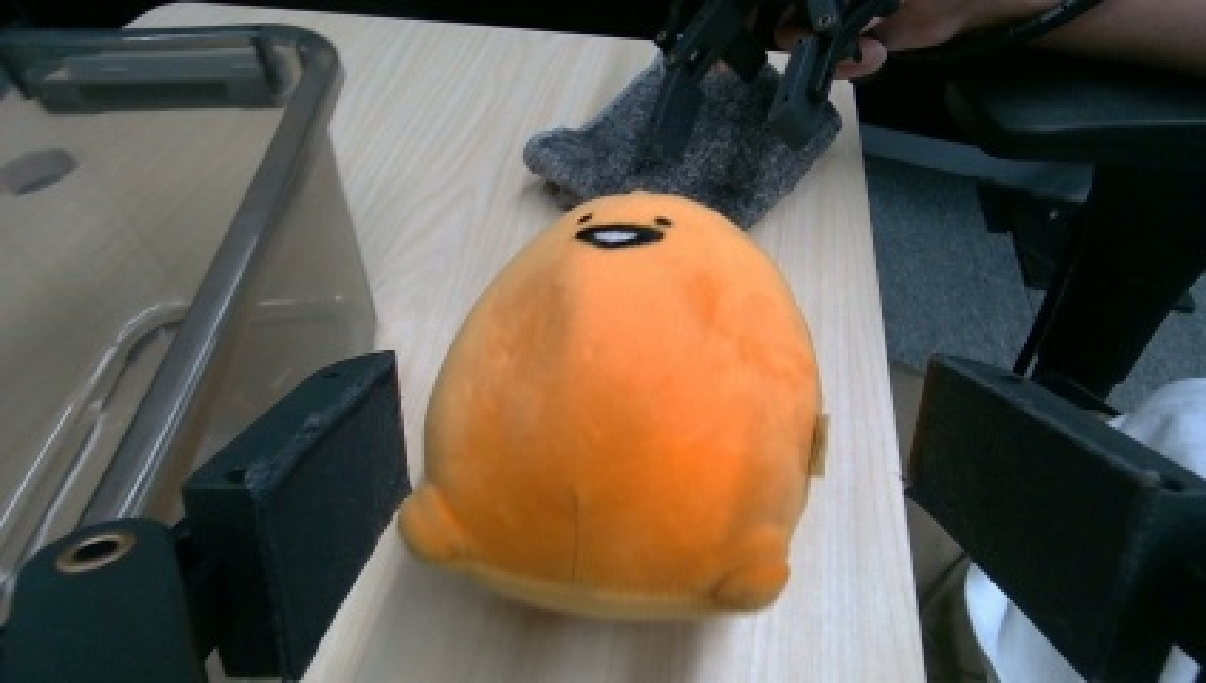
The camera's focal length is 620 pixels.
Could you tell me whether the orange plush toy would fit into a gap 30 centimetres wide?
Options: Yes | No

Yes

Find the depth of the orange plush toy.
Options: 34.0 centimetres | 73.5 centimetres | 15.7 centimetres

15.7 centimetres

